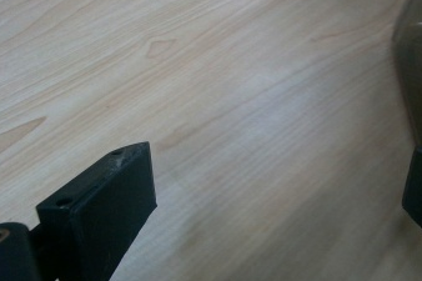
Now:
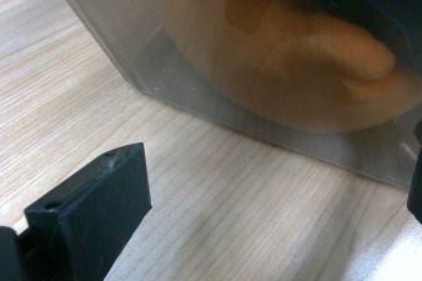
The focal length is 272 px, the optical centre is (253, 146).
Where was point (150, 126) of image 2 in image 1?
out of view
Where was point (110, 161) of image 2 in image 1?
on the gripper
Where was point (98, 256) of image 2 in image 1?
on the gripper
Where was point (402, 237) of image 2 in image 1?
out of view
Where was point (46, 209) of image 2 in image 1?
on the gripper
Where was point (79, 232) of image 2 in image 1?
on the gripper
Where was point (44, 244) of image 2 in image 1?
on the gripper
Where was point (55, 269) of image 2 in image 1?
on the gripper
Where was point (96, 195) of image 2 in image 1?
on the gripper
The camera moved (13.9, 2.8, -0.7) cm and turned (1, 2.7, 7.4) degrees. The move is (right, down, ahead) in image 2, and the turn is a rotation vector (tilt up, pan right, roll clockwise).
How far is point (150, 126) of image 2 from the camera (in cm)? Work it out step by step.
Match in image 1: out of view, so can't triangulate
Estimated depth ≈ 14.3 cm
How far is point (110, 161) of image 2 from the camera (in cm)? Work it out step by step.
Match in image 1: it moves with the camera, so can't triangulate
Estimated depth ≈ 7.3 cm
